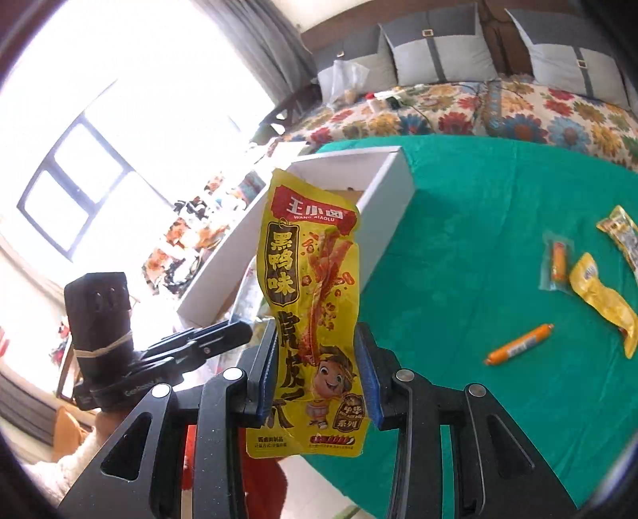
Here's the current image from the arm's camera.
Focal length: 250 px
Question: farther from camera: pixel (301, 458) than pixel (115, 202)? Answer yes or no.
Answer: No.

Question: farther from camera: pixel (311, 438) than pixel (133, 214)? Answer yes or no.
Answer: No.

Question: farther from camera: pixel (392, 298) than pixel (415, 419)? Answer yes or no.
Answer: Yes.

